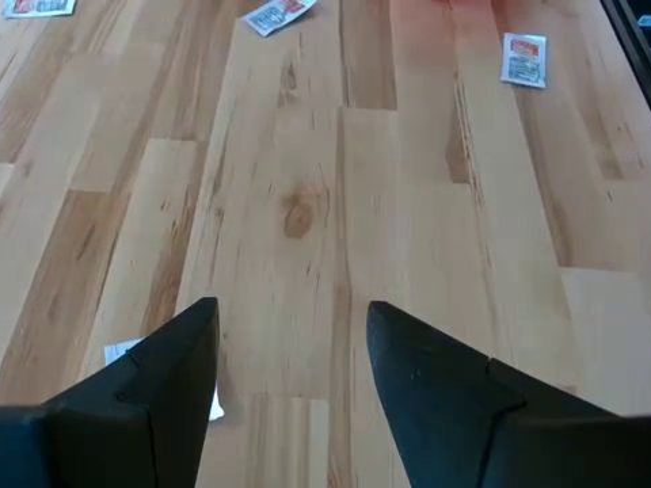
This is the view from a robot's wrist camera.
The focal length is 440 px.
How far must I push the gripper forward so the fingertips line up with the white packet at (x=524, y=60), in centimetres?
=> 28cm or so.
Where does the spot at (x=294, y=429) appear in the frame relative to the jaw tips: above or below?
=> In the frame, the spot at (x=294, y=429) is below the jaw tips.
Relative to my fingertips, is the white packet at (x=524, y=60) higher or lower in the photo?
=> In the photo, the white packet at (x=524, y=60) appears higher than the fingertips.
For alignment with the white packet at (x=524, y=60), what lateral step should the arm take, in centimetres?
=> That's 20cm right.
